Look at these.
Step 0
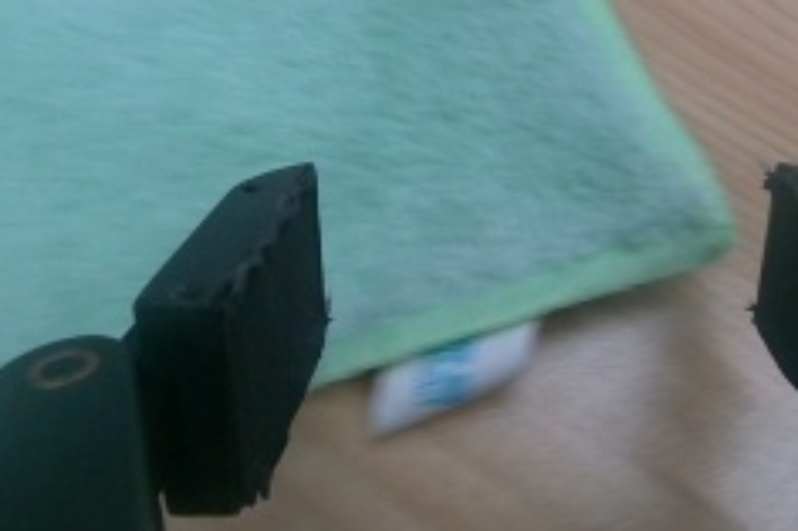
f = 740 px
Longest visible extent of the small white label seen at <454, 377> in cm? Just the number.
2.8
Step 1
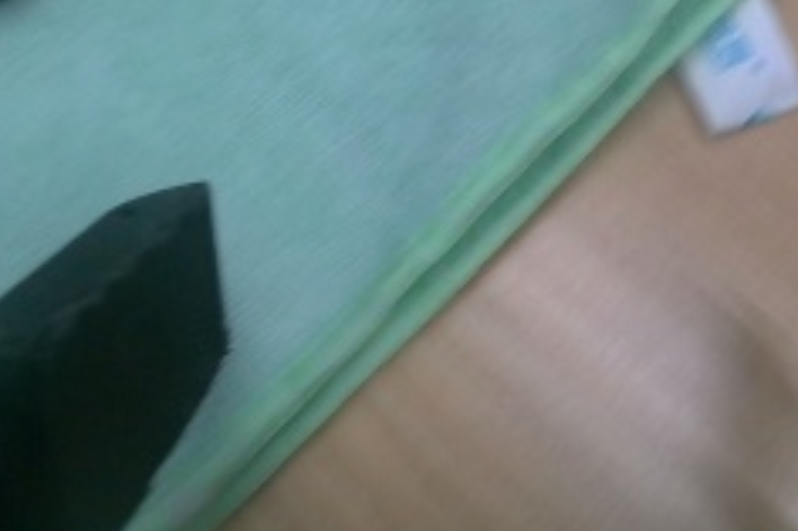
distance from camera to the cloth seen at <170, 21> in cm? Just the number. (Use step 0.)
14.5
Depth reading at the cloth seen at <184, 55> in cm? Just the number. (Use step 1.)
14.1
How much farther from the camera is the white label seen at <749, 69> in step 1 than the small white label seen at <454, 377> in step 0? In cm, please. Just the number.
2.2
